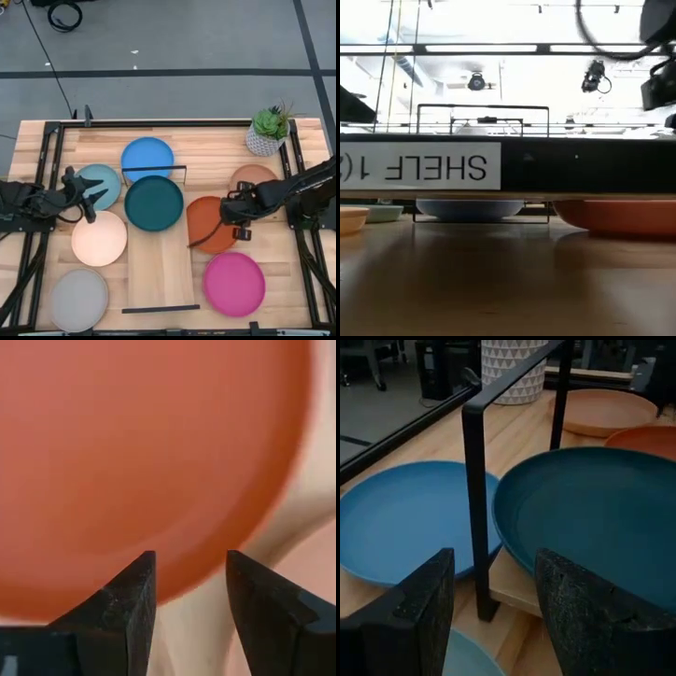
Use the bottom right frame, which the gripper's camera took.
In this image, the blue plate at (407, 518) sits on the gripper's left.
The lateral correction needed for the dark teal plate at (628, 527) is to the right.
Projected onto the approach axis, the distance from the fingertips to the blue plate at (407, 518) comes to 23.0 cm.
